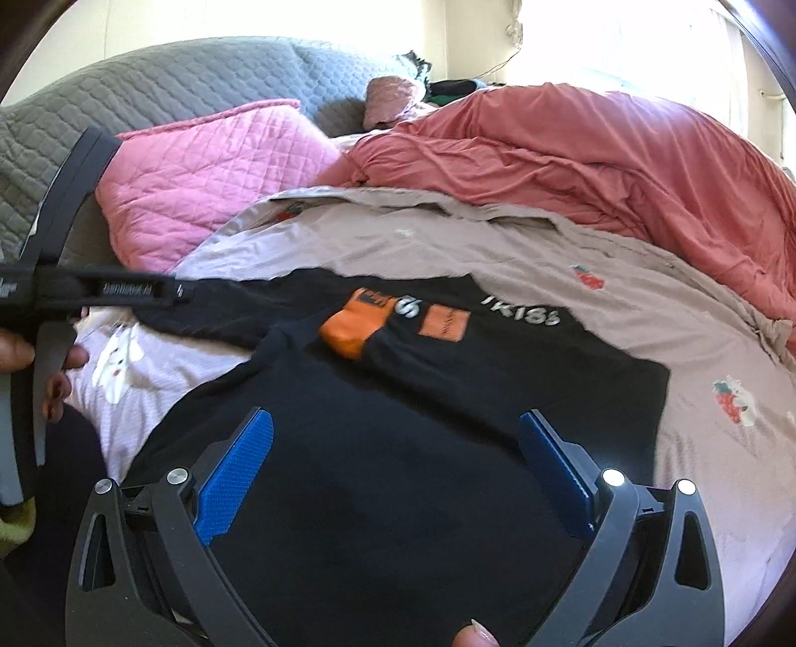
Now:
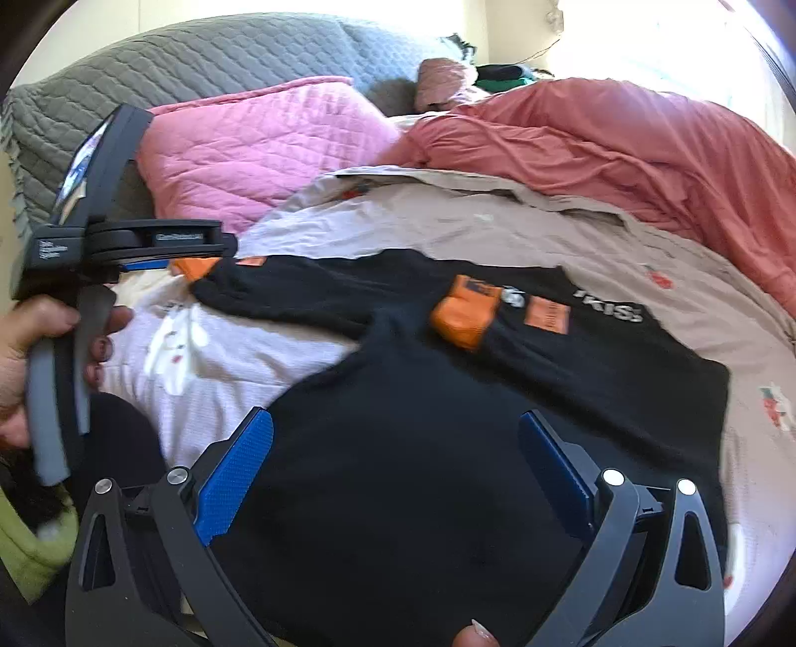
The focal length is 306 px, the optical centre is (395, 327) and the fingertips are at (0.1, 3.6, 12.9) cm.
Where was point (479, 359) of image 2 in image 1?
[362, 368]
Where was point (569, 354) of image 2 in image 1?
[459, 361]
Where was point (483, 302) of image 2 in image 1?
[373, 313]
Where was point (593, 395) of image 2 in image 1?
[477, 402]
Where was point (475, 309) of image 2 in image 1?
[363, 320]
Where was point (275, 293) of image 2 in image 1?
[199, 313]
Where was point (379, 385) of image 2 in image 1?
[262, 393]
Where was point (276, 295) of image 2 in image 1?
[200, 315]
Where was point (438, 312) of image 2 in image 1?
[326, 325]
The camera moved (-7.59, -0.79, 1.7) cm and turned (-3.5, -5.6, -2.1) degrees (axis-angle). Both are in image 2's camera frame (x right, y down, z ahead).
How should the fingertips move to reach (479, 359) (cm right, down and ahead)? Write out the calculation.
In image 1: (362, 368)
Lens distortion: small
With the camera's turn undone = (362, 368) rotated by (3.5, 5.6, 2.1) degrees = (391, 348)
Shift in x = 391 - 479 = -88 px
Pixels from centre = 391 - 395 = -4 px
Depth = (focal length × move right - pixels from centre × move ahead) / shift = (306 × (-7.59) - (-4) × 1.7) / (-88) = (-2322.54 - (-6.8)) / (-88) = -2315.74 / (-88) = 26.3 cm
Right of the camera ≈ 7.4 cm
Down from the camera ≈ 2.8 cm
From the fingertips = (right, down, depth) - fingertips = (7.4, 2.8, 26.3) - (0.1, 3.6, 12.9) = (7.3, -0.8, 13.4) cm
Between the fingers? no
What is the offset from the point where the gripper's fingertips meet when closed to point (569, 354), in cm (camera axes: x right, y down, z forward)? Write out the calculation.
In image 1: (459, 361)
Lens distortion: too large to triangulate
Depth ≈ 24.1 cm
Right of the camera ≈ 15.6 cm
Down from the camera ≈ 2.4 cm
From the fingertips = (right, down, depth) - fingertips = (15.6, 2.4, 24.1) - (0.1, 3.6, 12.9) = (15.5, -1.2, 11.2) cm
Between the fingers? no
